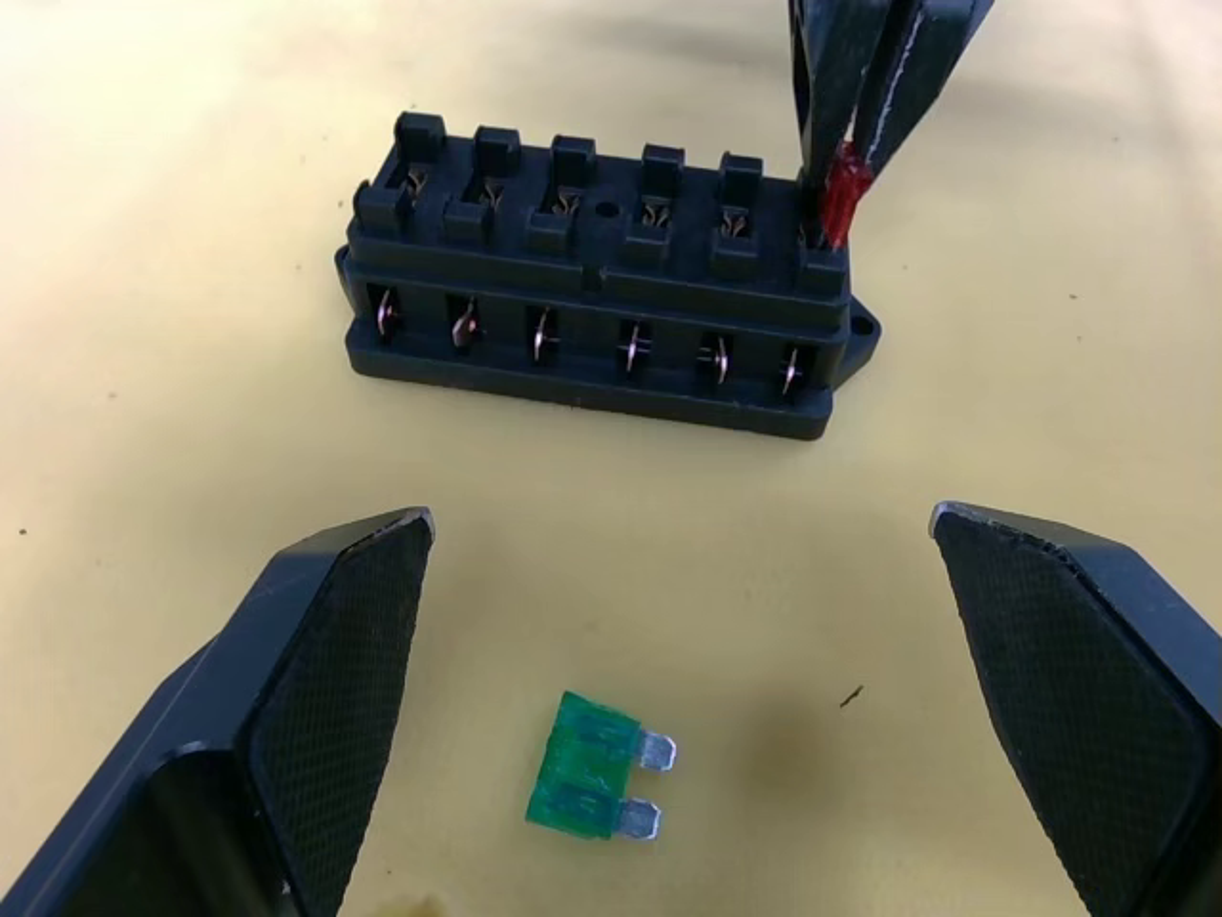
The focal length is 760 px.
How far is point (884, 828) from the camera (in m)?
0.103
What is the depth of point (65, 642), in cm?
11.8
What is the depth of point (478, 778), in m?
0.108
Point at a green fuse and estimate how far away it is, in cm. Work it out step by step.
Location: (594, 765)
Edge pixels: (587, 837), (625, 713)
Apparent size = sqrt((625 - 587)^2 + (837 - 713)^2) = 130 px
Real size: about 1.7 cm
Depth = focal length * real size / apparent size = 760 * 1.7 / 130 = 9.9 cm
